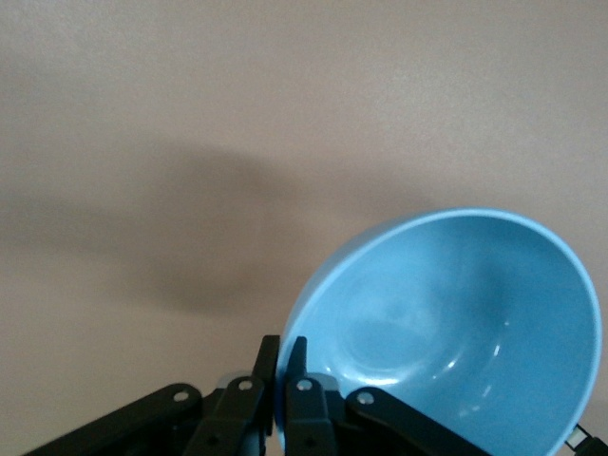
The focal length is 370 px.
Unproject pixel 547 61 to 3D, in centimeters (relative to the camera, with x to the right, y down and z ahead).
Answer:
(19.7, -14.0, 29.9)

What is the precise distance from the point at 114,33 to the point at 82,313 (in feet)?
0.70

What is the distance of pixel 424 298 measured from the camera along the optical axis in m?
0.19

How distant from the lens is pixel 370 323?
0.641 ft

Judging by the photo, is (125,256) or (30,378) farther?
(30,378)

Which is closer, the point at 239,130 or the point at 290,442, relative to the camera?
the point at 290,442

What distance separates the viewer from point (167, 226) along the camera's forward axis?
0.29m

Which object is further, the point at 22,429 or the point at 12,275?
the point at 22,429

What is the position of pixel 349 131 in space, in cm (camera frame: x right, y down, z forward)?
(3.3, -7.9, 28.9)

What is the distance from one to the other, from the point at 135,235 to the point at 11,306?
0.11m

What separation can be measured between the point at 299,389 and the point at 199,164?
0.674ft

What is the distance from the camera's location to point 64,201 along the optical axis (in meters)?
0.27

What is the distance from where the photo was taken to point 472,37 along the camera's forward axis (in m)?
0.28

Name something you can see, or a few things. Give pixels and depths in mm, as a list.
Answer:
- blue bowl (456, 323): 197 mm

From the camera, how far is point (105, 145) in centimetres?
26.1

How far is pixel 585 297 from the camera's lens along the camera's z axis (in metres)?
0.16

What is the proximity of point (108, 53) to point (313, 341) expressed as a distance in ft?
0.75

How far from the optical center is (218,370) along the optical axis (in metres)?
0.34
